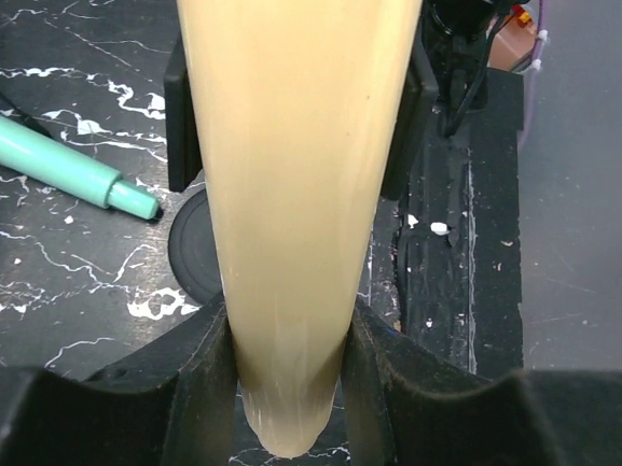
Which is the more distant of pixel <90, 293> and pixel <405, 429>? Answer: Pixel <90, 293>.
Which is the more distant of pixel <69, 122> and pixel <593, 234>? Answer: Pixel <593, 234>.
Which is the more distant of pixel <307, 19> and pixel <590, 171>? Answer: Pixel <590, 171>.
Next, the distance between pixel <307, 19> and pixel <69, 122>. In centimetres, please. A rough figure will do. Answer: 36cm.
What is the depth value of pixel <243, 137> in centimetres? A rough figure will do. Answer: 7cm.
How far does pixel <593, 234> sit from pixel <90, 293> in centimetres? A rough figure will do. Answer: 48cm.
